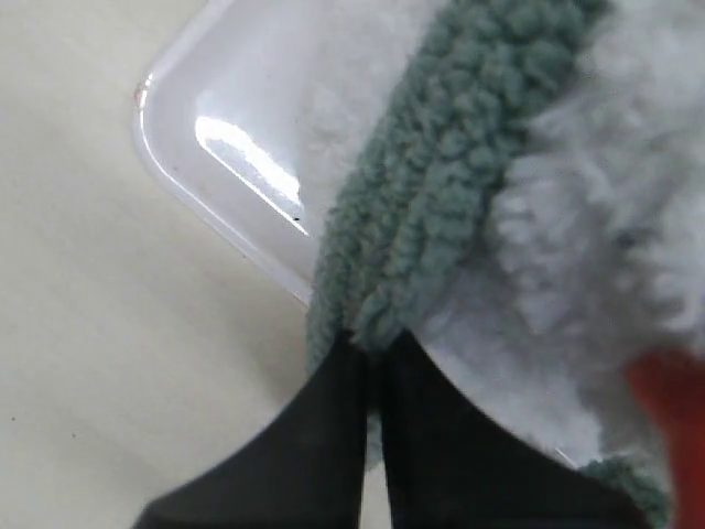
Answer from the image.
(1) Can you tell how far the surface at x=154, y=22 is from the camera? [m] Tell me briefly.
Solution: 0.20 m or so.
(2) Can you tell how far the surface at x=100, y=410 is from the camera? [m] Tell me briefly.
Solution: 0.20 m or so.
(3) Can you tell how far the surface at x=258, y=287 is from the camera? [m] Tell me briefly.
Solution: 0.20 m or so.
